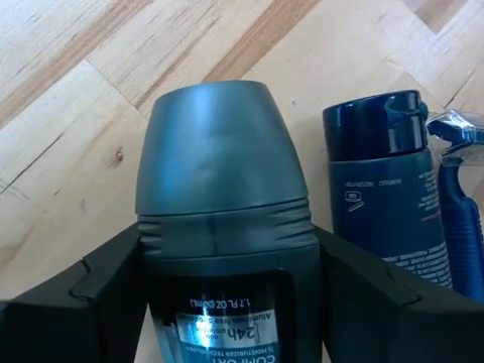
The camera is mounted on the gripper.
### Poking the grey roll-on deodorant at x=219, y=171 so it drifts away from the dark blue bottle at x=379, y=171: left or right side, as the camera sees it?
right

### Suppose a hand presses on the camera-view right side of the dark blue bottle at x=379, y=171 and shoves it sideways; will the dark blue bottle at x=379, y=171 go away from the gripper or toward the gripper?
toward the gripper

